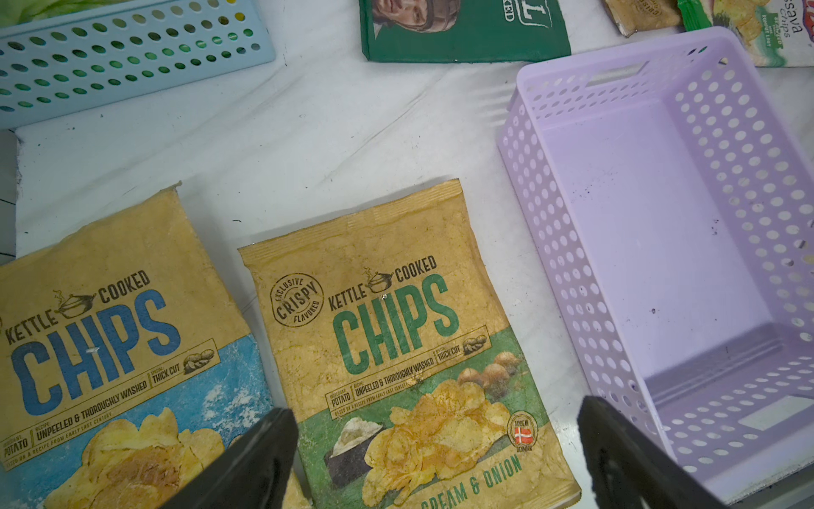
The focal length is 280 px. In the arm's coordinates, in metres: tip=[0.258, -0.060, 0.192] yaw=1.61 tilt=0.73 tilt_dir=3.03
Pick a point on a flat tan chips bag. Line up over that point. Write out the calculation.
Flat tan chips bag: pixel (397, 307)
Going straight down, the gripper lands at: (393, 363)
Gap right in the image ≈ 0.003 m
Gap up in the image ≈ 0.046 m
Image right, in the arm's axes = (cos(yaw), sin(yaw)) = (cos(1.61), sin(1.61)) = (-0.039, 0.999)
Image up, in the arm's axes = (-sin(yaw), cos(yaw)) = (-0.999, -0.039)
Move = gap right × image right + gap up × image up = 0.003 × (-0.039, 0.999) + 0.046 × (-0.999, -0.039) = (-0.046, 0.001) m
New position = tip + move = (0.258, -0.060) + (-0.046, 0.001) = (0.212, -0.059) m
Distance to move = √((-0.046)² + 0.001²) = 0.046 m
Lined up before the move (within 0.02 m)? 0.046 ≥ 0.02, so no
